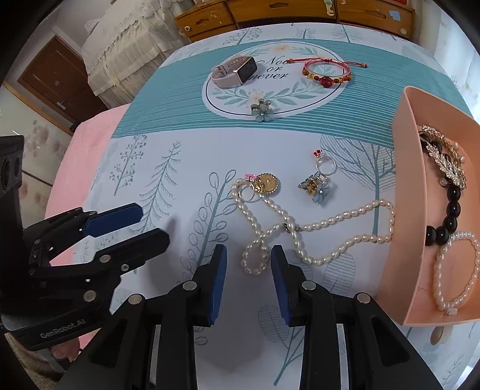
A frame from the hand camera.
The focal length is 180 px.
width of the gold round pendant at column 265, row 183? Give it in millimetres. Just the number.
21
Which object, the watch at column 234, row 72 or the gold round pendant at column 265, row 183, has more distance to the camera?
watch
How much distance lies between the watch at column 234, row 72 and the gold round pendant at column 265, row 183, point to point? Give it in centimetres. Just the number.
15.6
